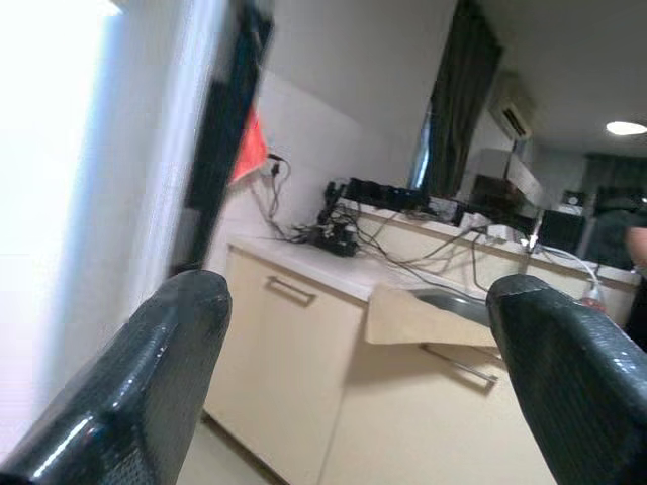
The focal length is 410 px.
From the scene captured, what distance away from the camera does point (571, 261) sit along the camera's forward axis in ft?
3.227

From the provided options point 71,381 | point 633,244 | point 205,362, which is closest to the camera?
point 71,381

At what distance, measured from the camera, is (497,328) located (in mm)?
98

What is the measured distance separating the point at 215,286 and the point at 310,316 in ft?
3.215

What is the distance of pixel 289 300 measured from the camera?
1.097 metres

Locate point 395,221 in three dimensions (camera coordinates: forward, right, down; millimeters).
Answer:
(1300, 226, -64)

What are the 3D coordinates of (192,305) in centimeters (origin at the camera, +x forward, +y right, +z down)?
(7.9, -2.5, 1.2)

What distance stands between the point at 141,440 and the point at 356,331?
0.949m

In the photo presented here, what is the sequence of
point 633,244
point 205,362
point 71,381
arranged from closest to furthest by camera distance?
point 71,381, point 205,362, point 633,244

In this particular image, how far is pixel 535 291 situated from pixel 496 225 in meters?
1.168

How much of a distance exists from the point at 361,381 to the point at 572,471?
37.78 inches

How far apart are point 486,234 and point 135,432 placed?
1.170m

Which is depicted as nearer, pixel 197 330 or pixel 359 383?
pixel 197 330

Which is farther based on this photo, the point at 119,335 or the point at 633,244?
the point at 633,244

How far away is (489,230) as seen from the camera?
114.2cm

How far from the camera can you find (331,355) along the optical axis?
3.359ft

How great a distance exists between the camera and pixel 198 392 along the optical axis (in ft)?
0.275

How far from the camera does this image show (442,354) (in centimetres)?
88.8

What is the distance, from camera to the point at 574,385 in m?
0.068

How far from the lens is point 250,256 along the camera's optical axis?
1.191 metres

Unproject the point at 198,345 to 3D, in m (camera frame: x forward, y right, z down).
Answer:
(0.081, -0.025, 0.020)

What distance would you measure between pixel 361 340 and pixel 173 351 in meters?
0.943

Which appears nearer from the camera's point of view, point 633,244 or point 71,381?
point 71,381
